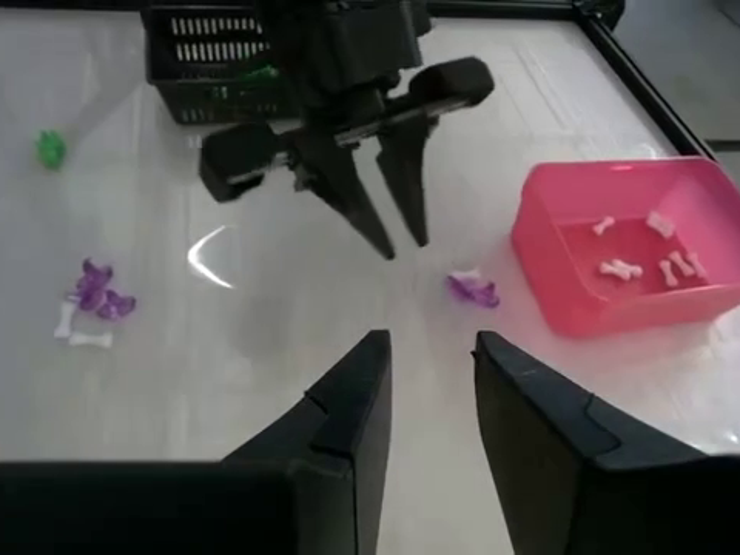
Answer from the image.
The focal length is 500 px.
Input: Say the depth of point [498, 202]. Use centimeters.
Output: 44.3 centimeters
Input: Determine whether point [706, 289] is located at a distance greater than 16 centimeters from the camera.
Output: yes
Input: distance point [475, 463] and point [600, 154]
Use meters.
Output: 0.352 meters
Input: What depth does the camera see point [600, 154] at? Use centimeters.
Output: 50.2 centimeters
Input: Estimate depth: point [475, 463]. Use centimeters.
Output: 31.0 centimeters
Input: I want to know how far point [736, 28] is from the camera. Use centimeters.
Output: 251.8 centimeters
